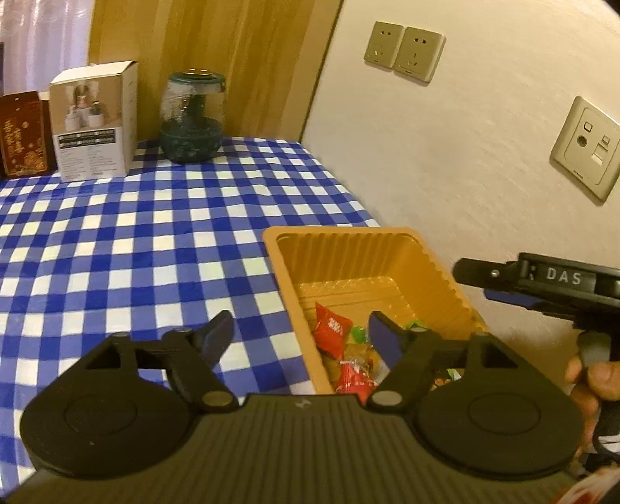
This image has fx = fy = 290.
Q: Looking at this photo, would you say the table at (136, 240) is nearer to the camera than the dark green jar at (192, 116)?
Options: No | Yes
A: Yes
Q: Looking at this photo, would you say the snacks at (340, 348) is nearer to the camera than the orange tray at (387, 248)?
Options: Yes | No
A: Yes
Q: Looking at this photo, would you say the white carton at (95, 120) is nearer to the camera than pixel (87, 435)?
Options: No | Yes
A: No
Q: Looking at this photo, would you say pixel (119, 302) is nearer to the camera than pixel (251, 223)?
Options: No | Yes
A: Yes
